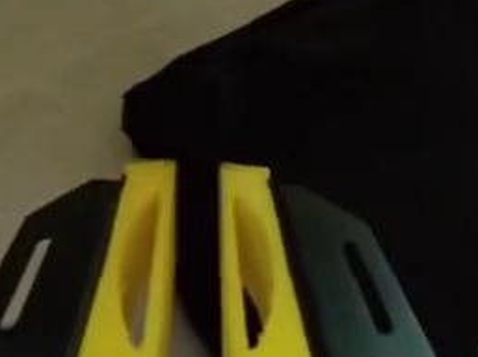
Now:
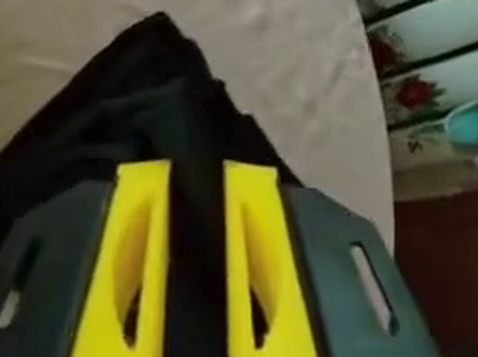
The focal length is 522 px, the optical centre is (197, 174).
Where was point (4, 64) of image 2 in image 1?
out of view
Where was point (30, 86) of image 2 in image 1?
out of view
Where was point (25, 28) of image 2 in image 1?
out of view
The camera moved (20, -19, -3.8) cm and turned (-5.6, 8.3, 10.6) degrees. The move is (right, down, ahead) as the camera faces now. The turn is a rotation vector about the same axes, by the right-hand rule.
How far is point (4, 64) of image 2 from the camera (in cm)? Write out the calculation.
In image 1: out of view, so can't triangulate
Depth by eye: about 42.0 cm
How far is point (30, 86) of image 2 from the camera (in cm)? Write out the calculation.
In image 1: out of view, so can't triangulate
Depth by eye: about 43.1 cm
